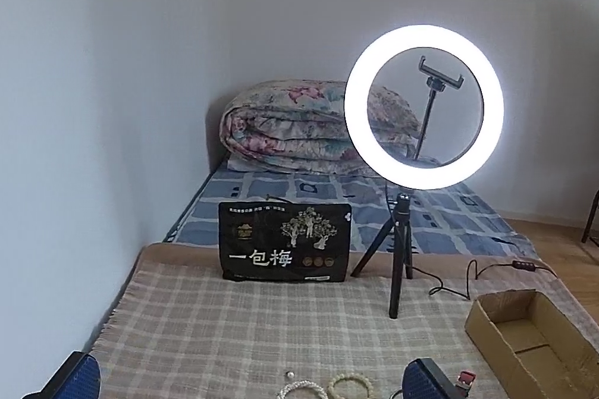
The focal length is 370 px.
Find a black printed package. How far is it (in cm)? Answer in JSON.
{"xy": [267, 239], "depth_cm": 68.6}
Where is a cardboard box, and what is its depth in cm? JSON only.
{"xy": [551, 373], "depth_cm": 46.6}
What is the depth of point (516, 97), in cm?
143.1
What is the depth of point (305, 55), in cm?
154.1
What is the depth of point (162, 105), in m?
0.812
